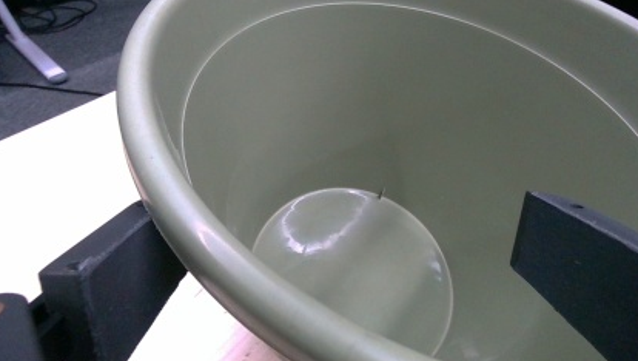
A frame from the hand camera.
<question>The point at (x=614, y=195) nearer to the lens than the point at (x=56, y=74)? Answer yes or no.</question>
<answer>Yes</answer>
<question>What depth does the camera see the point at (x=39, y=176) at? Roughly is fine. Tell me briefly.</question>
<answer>Estimated at 0.31 m.</answer>
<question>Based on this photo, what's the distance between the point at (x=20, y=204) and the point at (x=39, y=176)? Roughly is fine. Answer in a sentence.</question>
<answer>That's roughly 0.03 m.</answer>
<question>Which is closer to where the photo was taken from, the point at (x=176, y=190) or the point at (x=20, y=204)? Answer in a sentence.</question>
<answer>I'd say the point at (x=176, y=190).</answer>
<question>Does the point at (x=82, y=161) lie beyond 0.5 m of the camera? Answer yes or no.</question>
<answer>No</answer>
